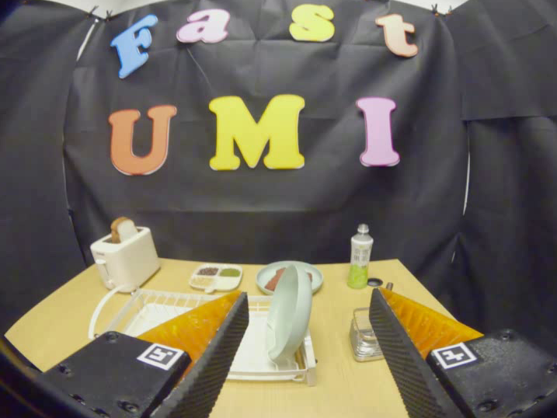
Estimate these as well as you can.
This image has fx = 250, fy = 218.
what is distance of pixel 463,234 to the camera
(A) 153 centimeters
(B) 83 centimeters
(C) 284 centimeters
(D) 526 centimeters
B
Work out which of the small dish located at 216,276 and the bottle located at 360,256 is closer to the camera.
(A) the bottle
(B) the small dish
A
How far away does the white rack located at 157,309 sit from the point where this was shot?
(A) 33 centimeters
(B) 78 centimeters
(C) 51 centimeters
C
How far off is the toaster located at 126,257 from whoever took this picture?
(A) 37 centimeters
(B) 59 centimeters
B
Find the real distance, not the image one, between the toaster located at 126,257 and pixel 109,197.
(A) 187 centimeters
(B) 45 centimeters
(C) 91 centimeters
B
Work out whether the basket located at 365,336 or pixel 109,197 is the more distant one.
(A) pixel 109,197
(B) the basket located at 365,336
A
